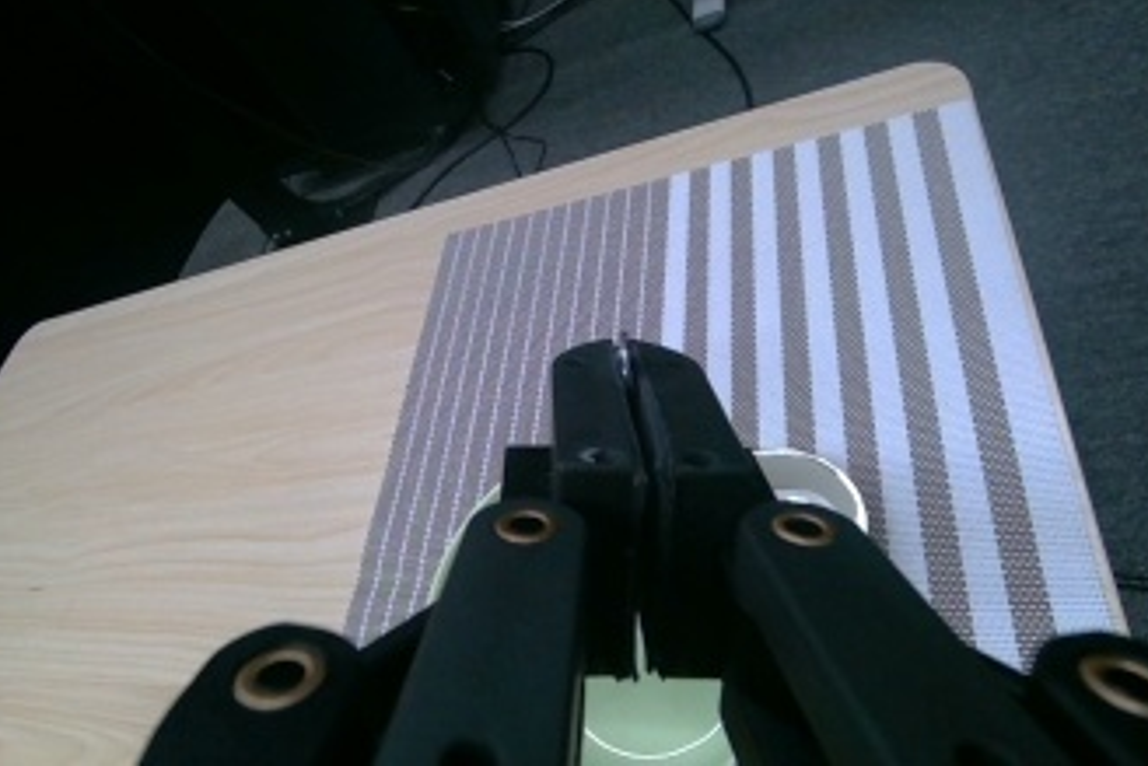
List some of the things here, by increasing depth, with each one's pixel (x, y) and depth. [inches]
light green bowl: [652, 718]; 10.5 in
striped placemat: [855, 299]; 13.0 in

